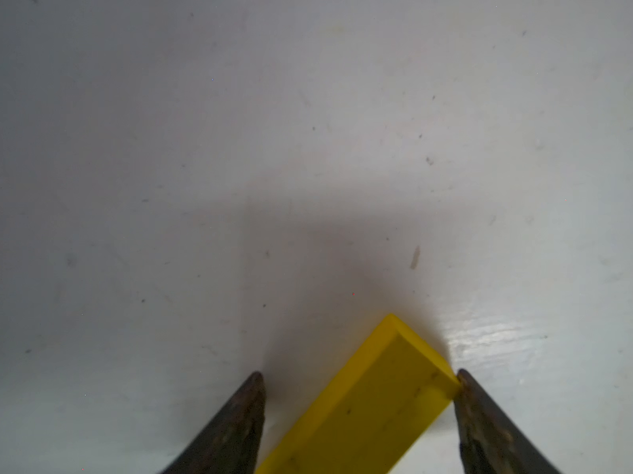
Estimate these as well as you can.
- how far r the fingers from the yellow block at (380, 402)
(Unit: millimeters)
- 15 mm
